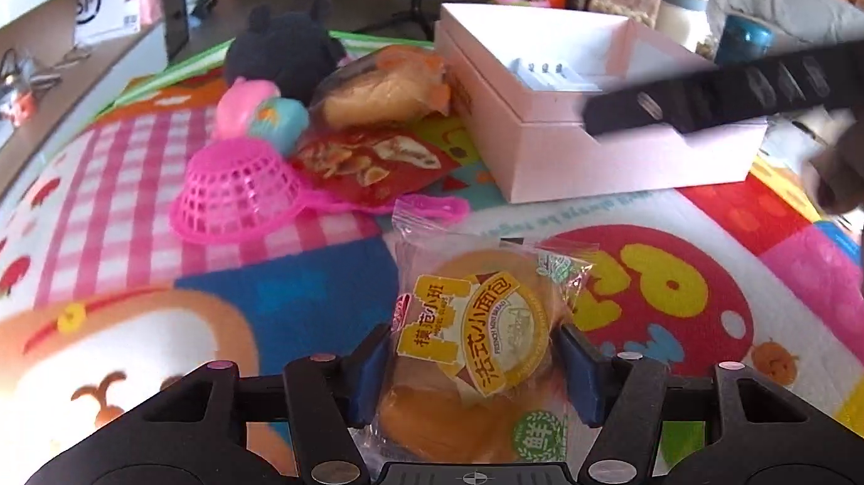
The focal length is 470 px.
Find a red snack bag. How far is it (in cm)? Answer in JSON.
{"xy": [365, 167], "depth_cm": 25.0}
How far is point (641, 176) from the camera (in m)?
0.279
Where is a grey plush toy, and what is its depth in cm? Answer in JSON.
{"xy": [292, 51], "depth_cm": 28.7}
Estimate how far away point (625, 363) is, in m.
0.102
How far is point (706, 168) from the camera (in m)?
0.294
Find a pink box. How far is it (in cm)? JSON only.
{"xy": [529, 136], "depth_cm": 23.7}
